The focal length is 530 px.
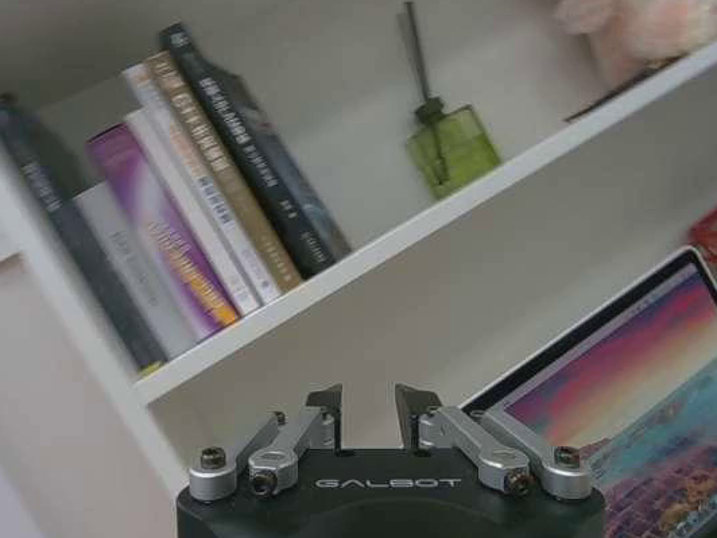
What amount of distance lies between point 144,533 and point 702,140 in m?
0.098

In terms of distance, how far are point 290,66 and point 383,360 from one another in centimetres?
4.1

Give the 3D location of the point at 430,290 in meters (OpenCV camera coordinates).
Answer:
(0.010, 0.003, 0.072)

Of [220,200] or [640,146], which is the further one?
[640,146]

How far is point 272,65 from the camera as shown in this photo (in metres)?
0.069

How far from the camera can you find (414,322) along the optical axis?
71 mm

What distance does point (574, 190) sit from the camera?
7.8cm

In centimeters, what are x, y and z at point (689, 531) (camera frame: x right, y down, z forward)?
(3.3, 2.6, 5.3)

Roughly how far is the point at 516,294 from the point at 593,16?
37mm

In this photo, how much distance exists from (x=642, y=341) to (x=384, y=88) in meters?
0.045

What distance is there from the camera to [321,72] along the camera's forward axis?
71mm

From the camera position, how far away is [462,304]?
0.241 feet

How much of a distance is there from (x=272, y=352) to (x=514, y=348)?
3.4 cm

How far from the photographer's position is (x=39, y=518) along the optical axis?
2.35 inches

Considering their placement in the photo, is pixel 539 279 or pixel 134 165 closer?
pixel 134 165

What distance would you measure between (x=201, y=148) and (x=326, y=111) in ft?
0.094

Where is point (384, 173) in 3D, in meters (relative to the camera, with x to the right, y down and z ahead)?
(0.004, -0.013, 0.072)

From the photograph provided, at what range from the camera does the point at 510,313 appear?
7.5cm

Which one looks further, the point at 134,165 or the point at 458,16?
the point at 458,16

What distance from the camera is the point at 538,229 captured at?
0.077 m

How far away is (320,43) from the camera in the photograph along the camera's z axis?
71 millimetres
